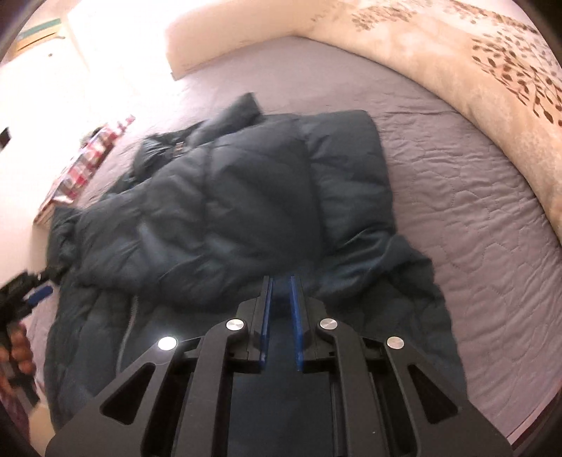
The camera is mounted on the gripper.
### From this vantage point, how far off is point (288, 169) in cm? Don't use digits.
seventeen centimetres

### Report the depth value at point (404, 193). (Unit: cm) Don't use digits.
nineteen centimetres

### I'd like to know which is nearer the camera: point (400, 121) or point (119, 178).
point (400, 121)

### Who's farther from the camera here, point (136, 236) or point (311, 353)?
point (136, 236)

